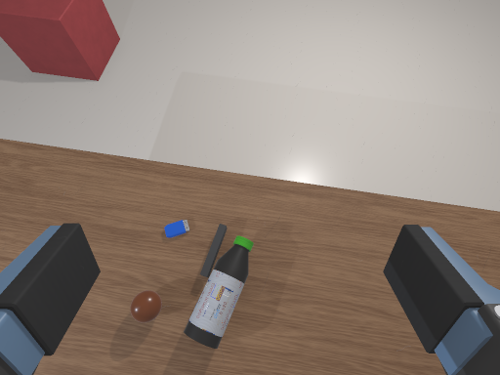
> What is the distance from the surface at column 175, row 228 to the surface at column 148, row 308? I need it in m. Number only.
0.13
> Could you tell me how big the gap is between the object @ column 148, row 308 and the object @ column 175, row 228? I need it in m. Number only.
0.08
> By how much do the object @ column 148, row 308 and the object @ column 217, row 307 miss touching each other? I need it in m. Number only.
0.04
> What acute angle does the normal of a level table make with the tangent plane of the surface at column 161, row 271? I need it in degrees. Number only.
90
